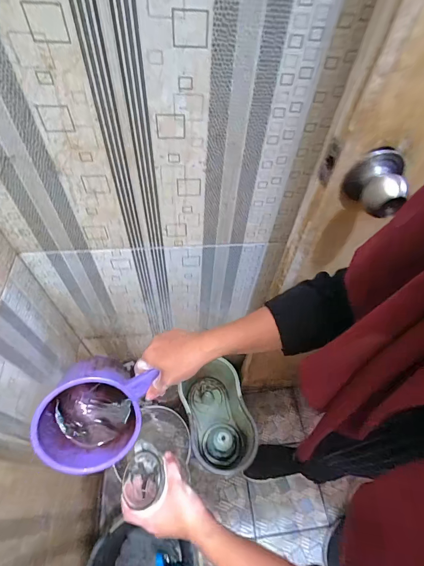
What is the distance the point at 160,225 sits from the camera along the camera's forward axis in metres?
0.554

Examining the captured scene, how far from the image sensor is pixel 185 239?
0.589 m

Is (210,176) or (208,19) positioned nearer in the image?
(208,19)

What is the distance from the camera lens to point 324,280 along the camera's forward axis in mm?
412

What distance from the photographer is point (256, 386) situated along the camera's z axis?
115.0cm

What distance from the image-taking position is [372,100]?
30.1 centimetres

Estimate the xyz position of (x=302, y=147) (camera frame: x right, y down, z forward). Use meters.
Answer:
(0.141, -0.211, 0.455)

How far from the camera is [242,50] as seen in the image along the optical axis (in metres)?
0.344

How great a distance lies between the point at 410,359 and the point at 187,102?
1.250 ft

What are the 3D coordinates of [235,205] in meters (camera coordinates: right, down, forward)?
(0.043, -0.141, 0.527)

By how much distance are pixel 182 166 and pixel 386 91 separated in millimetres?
274

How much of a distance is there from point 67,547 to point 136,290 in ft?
2.098

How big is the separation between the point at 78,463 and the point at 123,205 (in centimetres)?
40.3

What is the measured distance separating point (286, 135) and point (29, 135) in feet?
1.180

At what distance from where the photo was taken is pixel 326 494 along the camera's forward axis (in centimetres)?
100.8

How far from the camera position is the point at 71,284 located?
2.200ft

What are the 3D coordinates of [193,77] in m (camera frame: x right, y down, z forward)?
(-0.022, -0.252, 0.359)

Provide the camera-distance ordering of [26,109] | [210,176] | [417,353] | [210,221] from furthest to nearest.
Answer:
[210,221] → [210,176] → [26,109] → [417,353]

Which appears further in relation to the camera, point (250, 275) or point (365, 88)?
point (250, 275)

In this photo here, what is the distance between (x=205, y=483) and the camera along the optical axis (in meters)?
1.005

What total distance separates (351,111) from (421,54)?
0.069 meters

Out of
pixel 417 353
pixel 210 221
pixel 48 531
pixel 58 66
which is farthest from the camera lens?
pixel 48 531

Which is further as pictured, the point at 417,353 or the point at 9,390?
the point at 9,390
